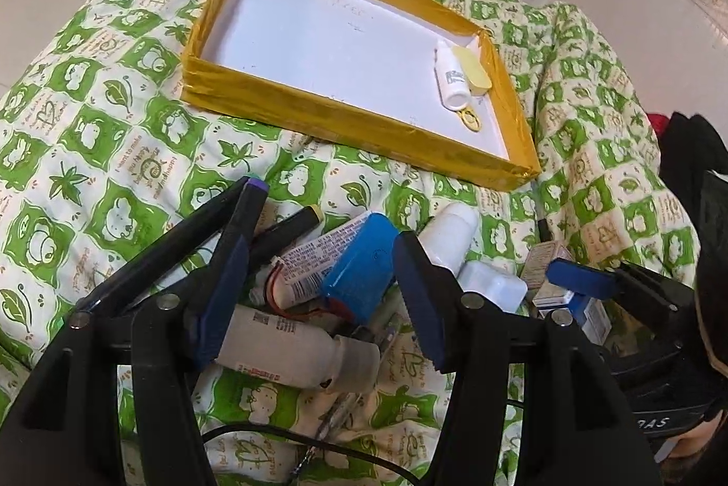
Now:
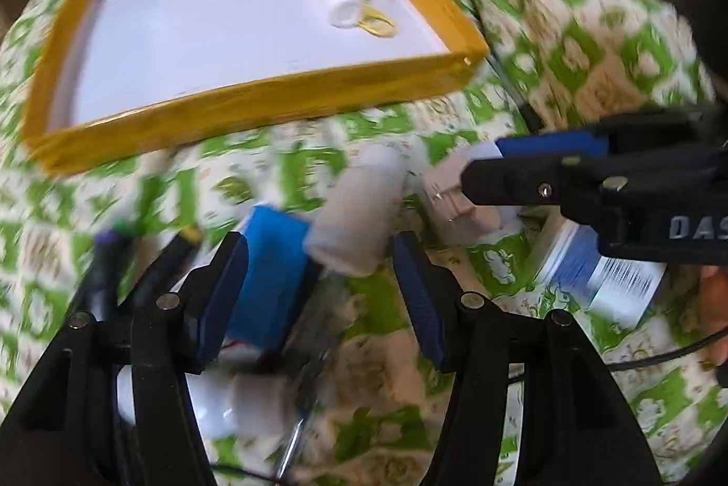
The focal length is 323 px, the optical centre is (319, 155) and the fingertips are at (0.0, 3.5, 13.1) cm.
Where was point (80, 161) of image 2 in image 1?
[224, 104]
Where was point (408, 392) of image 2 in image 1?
[432, 384]
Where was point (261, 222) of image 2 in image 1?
[377, 226]
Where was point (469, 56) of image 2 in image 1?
[528, 172]
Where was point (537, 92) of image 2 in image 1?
[555, 214]
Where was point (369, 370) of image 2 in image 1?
[413, 360]
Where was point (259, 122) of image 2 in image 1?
[382, 151]
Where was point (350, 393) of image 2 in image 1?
[398, 373]
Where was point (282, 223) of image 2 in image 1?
[390, 234]
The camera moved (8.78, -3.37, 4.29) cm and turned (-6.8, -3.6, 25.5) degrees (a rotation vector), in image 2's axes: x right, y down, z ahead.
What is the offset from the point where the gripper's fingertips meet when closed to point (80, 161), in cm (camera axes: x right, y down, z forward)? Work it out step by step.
In image 1: (224, 104)
Lens distortion: too large to triangulate
Depth ≈ 15.9 cm
Right of the camera ≈ -14.8 cm
Down from the camera ≈ 0.4 cm
From the fingertips = (right, down, depth) - fingertips = (-14.8, 0.4, 15.9) - (0.0, 3.5, 13.1) = (-14.8, -3.1, 2.8) cm
Between the fingers? no
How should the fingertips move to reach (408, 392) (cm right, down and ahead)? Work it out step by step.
In image 1: (432, 384)
Lens distortion: too large to triangulate
Depth ≈ 11.5 cm
Right of the camera ≈ 4.1 cm
Down from the camera ≈ 11.0 cm
From the fingertips = (right, down, depth) - fingertips = (4.1, 11.0, 11.5) - (0.0, 3.5, 13.1) = (4.1, 7.5, -1.6) cm
Between the fingers? no
